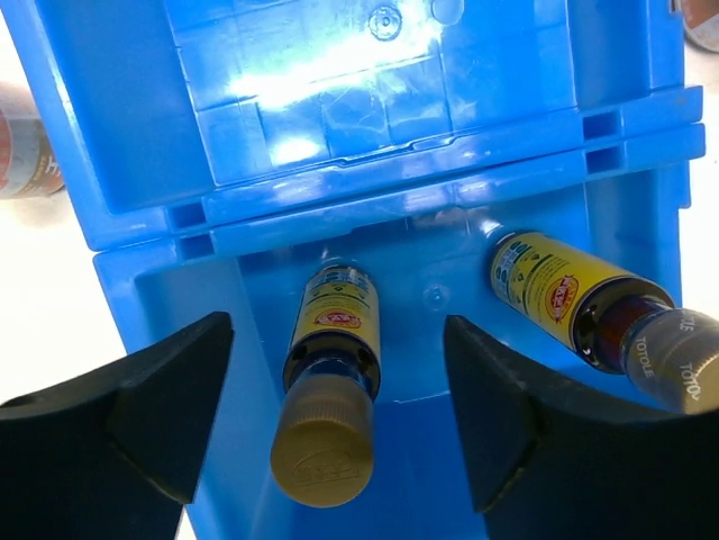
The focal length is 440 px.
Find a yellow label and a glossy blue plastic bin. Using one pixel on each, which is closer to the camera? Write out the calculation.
Yellow label: at (543, 276), depth ≈ 18.8 cm
Glossy blue plastic bin: at (196, 115), depth ≈ 23.9 cm
Comparison: 18.8 < 23.9
Closer: yellow label
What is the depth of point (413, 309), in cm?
26.4
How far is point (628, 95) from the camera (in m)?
0.20
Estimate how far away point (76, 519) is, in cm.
7.1
